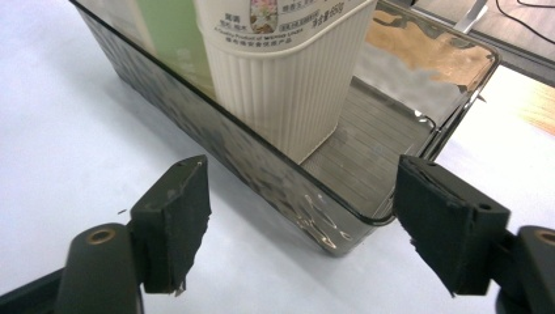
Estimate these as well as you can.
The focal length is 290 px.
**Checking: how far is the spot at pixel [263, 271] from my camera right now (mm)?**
180 millimeters

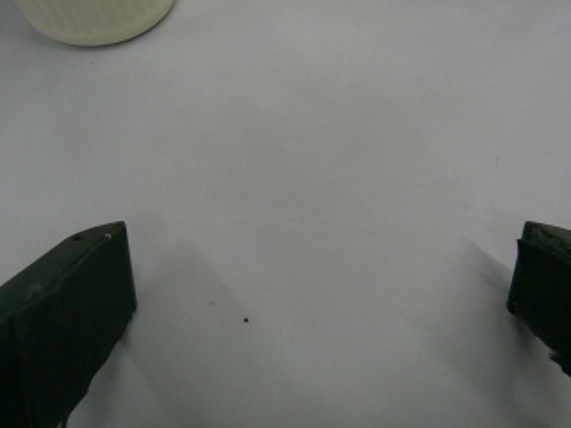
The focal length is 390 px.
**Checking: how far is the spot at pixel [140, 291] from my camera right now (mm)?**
98 millimeters

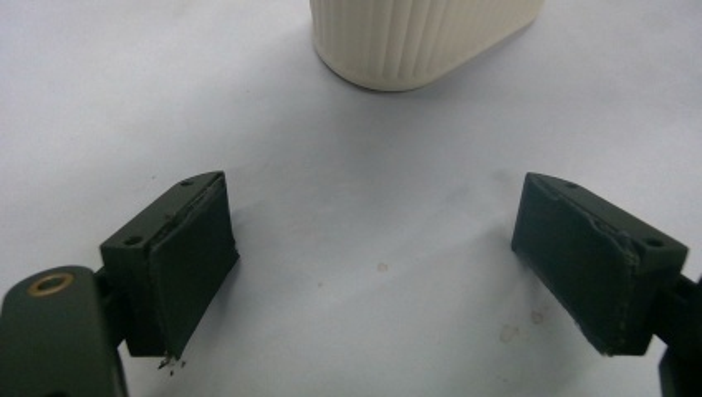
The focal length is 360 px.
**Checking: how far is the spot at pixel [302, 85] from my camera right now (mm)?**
128 millimeters

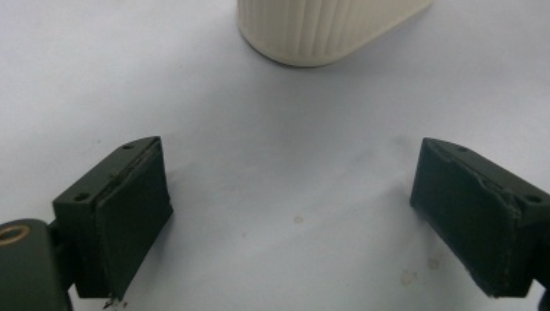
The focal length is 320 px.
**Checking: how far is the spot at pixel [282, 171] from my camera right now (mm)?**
109 millimeters

